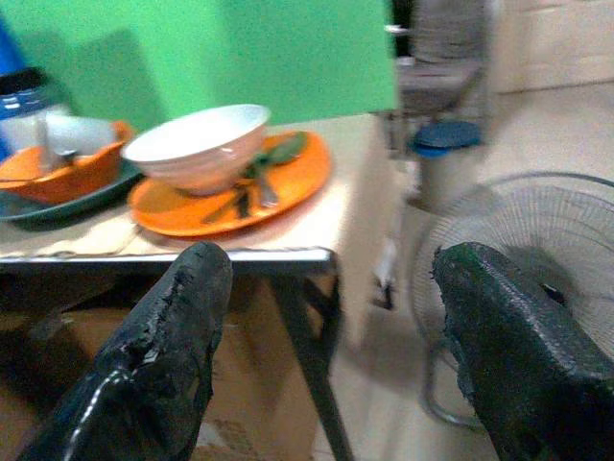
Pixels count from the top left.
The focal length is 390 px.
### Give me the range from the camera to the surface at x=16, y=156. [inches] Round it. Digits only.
22

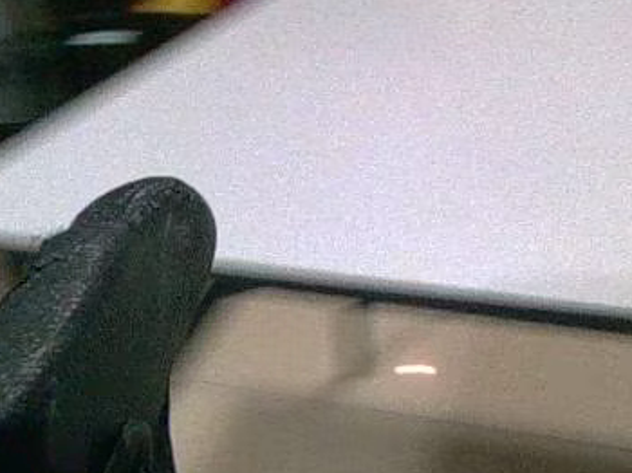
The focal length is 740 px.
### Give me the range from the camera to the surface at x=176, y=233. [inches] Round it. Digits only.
4

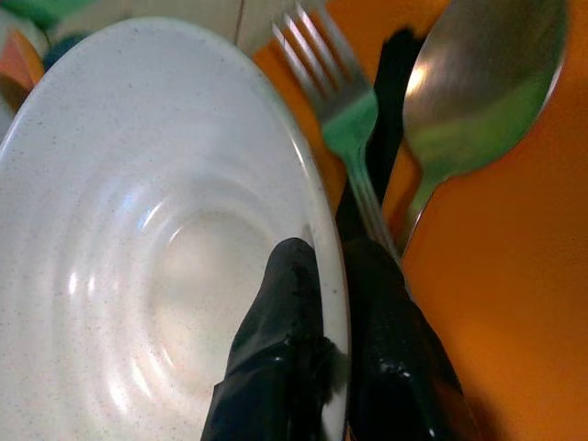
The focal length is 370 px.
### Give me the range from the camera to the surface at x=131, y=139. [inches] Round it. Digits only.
6

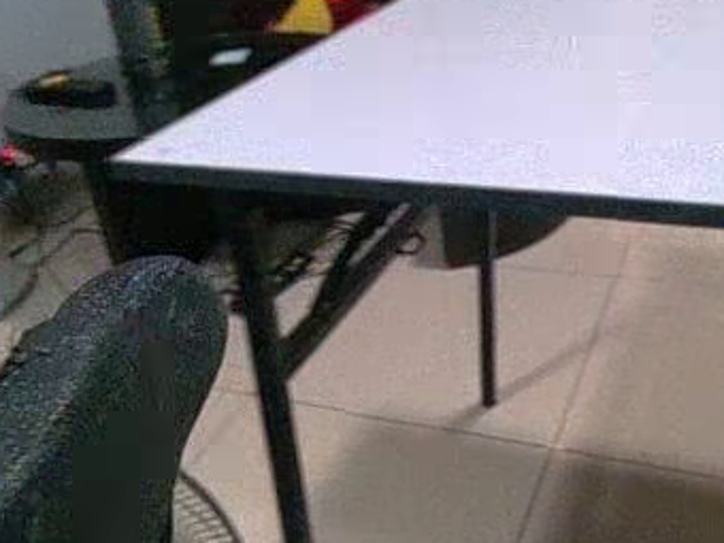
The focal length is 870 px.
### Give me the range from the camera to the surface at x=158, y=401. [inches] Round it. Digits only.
3

